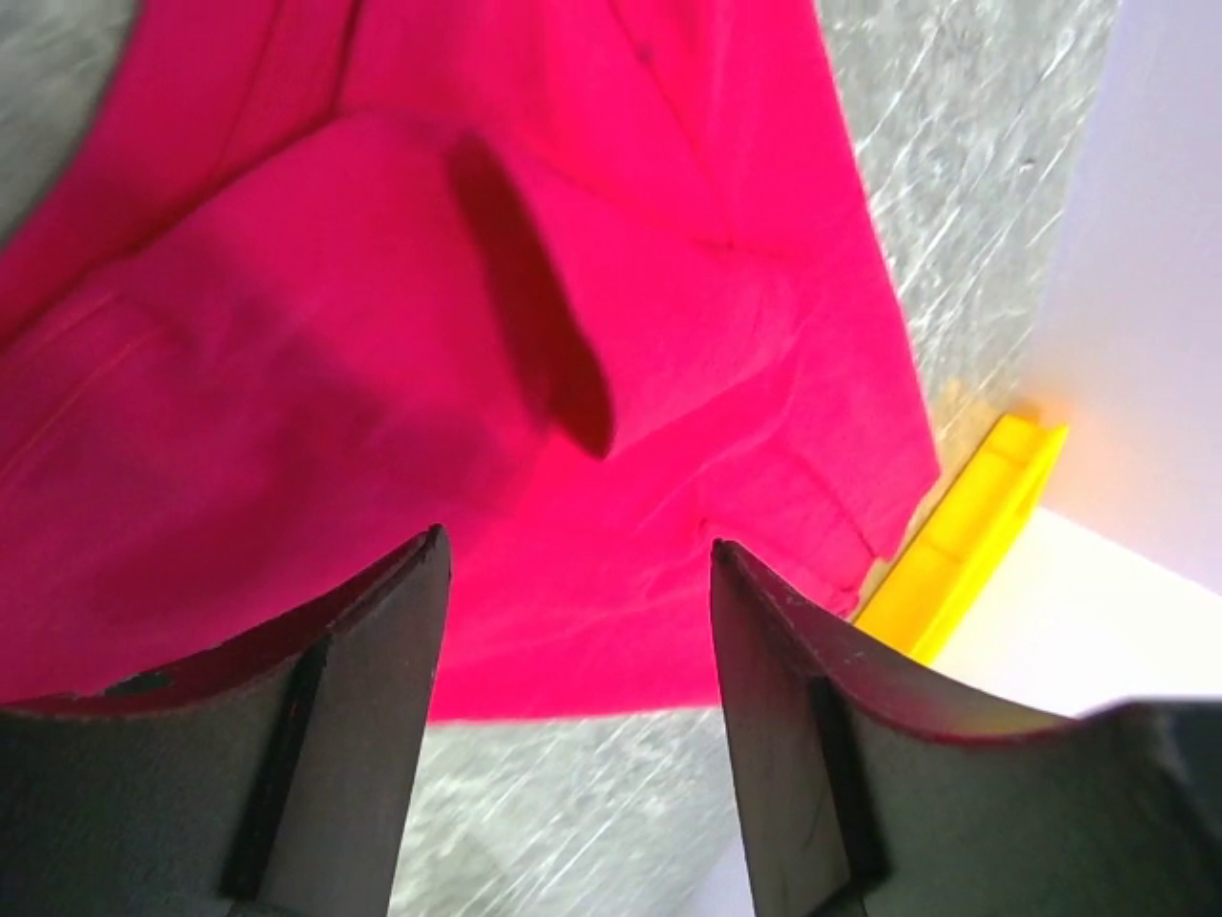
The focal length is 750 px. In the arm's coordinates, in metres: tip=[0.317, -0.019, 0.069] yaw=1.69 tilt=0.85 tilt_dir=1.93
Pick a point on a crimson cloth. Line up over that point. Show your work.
Crimson cloth: at (516, 272)
Going straight down, the gripper lands at: (423, 442)
Gap right in the picture ≈ 0.028 m
Gap up in the picture ≈ 0.034 m
Picture right, in the arm's axes = (cos(yaw), sin(yaw)) = (cos(1.69), sin(1.69)) = (-0.119, 0.993)
Picture up, in the arm's axes = (-sin(yaw), cos(yaw)) = (-0.993, -0.119)
Move = gap right × picture right + gap up × picture up = 0.028 × (-0.119, 0.993) + 0.034 × (-0.993, -0.119) = (-0.037, 0.024) m
Target = tip + move = (0.317, -0.019) + (-0.037, 0.024) = (0.280, 0.005) m
Length of the move = √((-0.037)² + 0.024²) = 0.044 m
Lined up already (within 0.02 m)? 0.044 ≥ 0.02, so no
